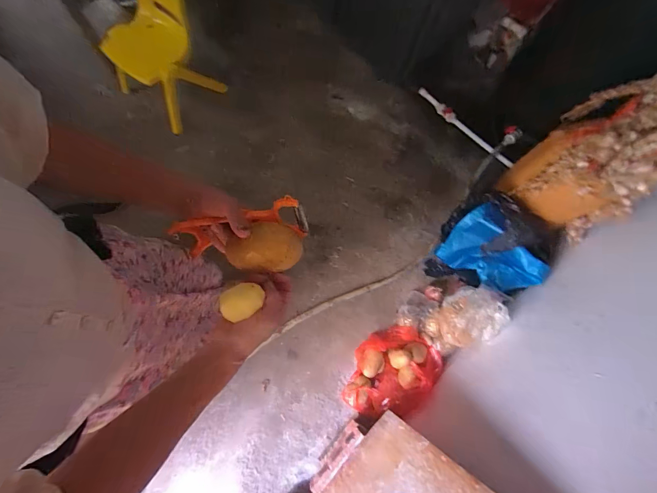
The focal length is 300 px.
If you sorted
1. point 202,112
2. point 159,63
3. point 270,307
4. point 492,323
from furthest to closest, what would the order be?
point 202,112
point 159,63
point 492,323
point 270,307

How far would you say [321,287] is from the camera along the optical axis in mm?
1290

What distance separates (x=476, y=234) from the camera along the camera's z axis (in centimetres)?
120.5

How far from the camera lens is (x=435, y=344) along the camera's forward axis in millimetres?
1197

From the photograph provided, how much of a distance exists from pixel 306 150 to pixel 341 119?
241 mm

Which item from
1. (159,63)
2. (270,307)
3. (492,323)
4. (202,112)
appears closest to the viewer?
(270,307)

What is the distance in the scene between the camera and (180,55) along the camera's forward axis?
121.4 cm

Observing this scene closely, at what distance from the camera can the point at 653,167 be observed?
2.750 feet

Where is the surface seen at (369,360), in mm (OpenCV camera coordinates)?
(158, 446, 1176)

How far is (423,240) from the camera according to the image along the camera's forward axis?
1.356 metres

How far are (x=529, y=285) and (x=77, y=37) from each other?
7.644ft

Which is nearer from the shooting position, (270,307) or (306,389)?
(270,307)

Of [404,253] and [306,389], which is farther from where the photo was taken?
[404,253]

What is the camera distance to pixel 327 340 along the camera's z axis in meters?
1.234

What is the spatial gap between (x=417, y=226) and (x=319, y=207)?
0.462 metres

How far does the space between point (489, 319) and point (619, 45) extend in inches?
40.58

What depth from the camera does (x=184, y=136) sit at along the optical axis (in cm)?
149.5

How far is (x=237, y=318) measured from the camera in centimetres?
38.7

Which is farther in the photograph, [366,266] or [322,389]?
[366,266]

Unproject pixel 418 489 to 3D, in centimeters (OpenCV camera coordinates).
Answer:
(21.3, 57.3, 71.2)

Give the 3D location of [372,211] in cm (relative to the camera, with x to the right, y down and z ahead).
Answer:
(20.6, -16.1, 140.0)

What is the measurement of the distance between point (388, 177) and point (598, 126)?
0.754m

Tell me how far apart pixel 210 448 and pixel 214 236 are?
41.40 inches
